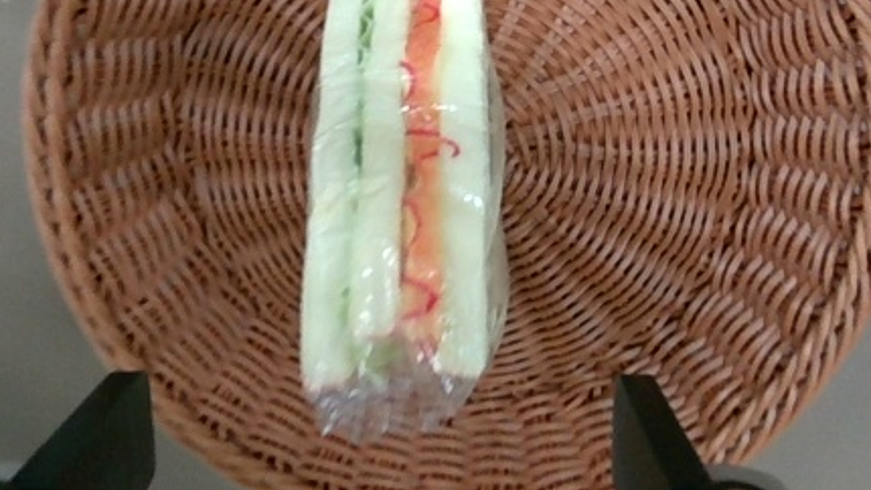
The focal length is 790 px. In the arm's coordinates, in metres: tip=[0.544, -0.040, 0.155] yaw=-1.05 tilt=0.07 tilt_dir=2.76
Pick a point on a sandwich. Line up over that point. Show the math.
Sandwich: at (402, 181)
Going straight down, the gripper lands at: (405, 314)
Offset right in the image ≈ -0.002 m
Offset up in the image ≈ 0.028 m
Image right, in the arm's axes = (cos(yaw), sin(yaw)) = (cos(-1.05), sin(-1.05)) = (0.498, -0.867)
Image up, in the arm's axes = (-sin(yaw), cos(yaw)) = (0.867, 0.498)
Move = offset right × image right + offset up × image up = -0.002 × (0.498, -0.867) + 0.028 × (0.867, 0.498) = (0.023, 0.016) m
Target = tip + move = (0.544, -0.040) + (0.023, 0.016) = (0.567, -0.024) m
Length of the move = √(0.023² + 0.016²) = 0.028 m
Lined up to begin with (within 0.02 m)? 0.028 ≥ 0.02, so no
